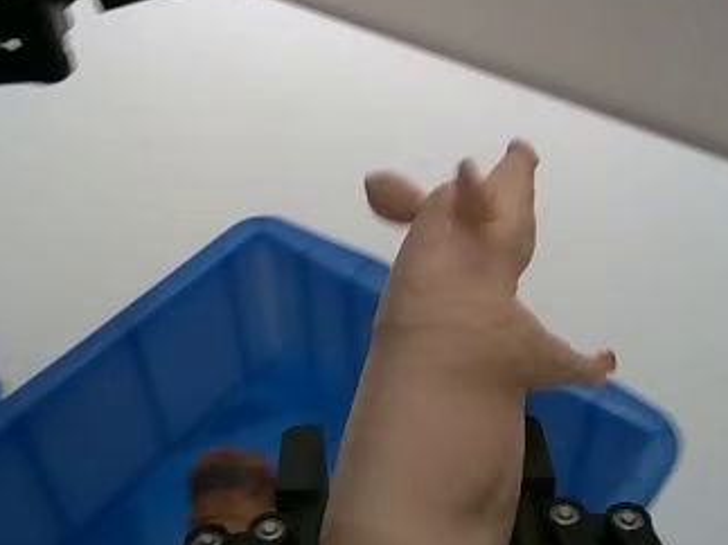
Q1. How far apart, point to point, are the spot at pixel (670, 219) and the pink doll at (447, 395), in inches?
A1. ~13.3 in

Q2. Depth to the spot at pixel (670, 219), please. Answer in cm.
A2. That's 44.9 cm.

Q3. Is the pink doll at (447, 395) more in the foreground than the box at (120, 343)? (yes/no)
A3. yes

